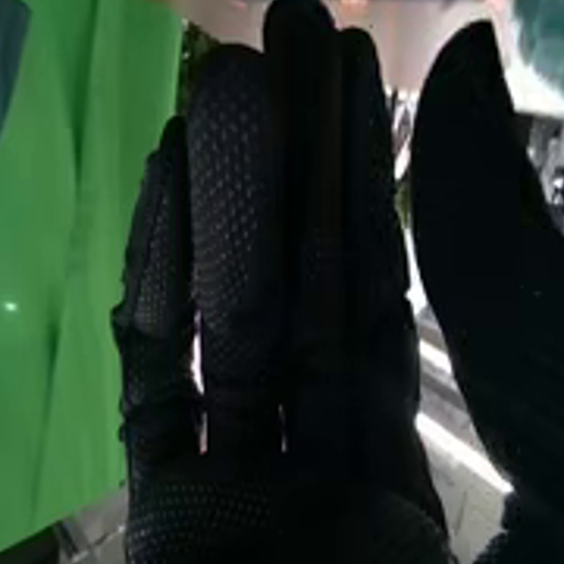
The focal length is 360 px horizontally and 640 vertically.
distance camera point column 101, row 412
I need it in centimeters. Approximately 140.0cm.
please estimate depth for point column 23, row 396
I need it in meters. I'd say 1.178m.
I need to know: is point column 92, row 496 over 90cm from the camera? Yes.
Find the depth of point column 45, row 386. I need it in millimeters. I'd say 1230mm.
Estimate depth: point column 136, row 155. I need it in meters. It's 1.376m away.
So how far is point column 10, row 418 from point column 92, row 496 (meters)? Somewhere around 0.372m.
